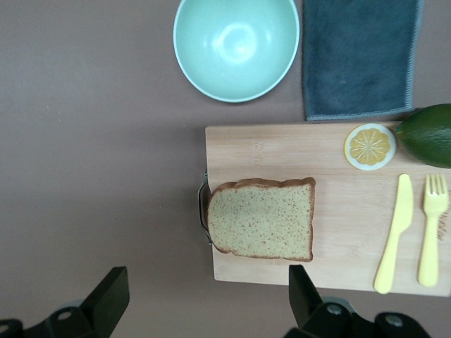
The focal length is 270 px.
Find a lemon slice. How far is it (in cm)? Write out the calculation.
Pixel: (370, 144)
Edge pixels: (344, 146), (395, 146)
Size in the image = 395 − 344 = 51 px
Physical size ≈ 5.9 cm
Depth = focal length × physical size ÷ size in the image = 270 × 5.9 ÷ 51 = 31.2 cm
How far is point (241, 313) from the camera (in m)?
0.443
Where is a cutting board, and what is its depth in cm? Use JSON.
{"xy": [354, 198], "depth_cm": 35.5}
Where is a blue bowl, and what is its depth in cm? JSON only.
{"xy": [235, 46], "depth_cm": 32.8}
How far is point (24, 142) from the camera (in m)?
0.422
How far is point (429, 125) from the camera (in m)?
0.267
